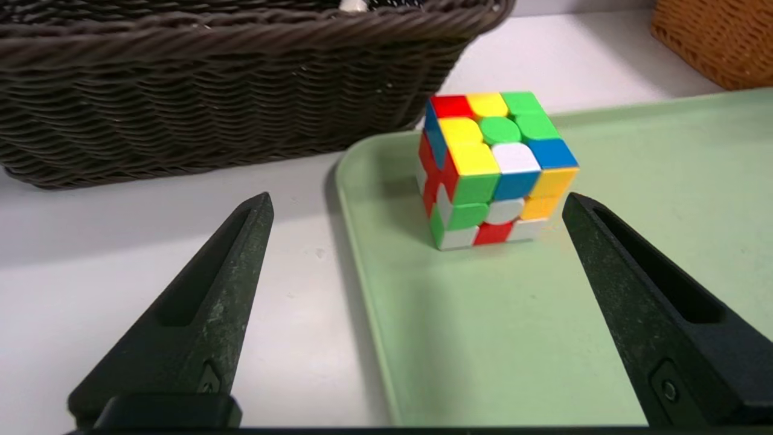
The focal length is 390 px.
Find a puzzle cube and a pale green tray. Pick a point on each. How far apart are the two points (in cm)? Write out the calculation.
Puzzle cube: pixel (497, 167), depth ~ 16.9 cm
Pale green tray: pixel (497, 354), depth ~ 17.5 cm
Gap in the image plane ~ 8.4 cm
Depth gap = 17.5 - 16.9 = 0.6 cm
Distance = sqrt(gap in the image plane**2 + depth gap**2) = sqrt(8.4**2 + 0.6**2) = 8.4 cm
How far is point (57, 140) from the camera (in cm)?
18.0
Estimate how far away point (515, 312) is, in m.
0.188
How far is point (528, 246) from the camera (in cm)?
21.3
